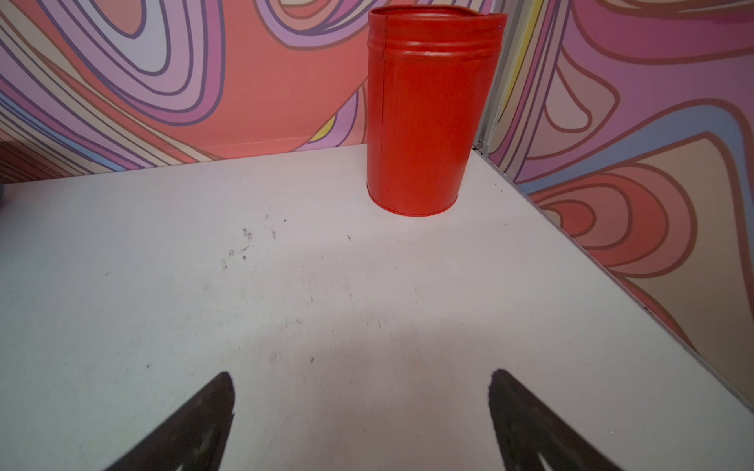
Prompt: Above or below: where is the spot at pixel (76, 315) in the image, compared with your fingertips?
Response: Above.

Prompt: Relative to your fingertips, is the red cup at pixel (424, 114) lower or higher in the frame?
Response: Higher.

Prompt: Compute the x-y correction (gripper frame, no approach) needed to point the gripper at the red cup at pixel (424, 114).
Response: 0.049 meters to the right; 0.073 meters up.

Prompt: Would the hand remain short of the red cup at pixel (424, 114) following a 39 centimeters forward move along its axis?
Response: No.

